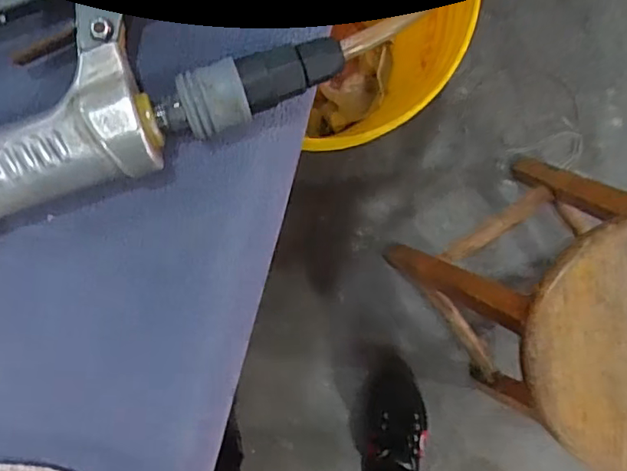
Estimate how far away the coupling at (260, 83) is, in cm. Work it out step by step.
Edges: (156, 120), (342, 51)
Actual span ≈ 8.6 cm
Span in the image = √((342 − 156)² + (120 − 51)²) = 198 px
Focal length ≈ 580 px
Distance = focal length × actual span / span in the image = 580 × 8.6 / 198 = 25.2 cm
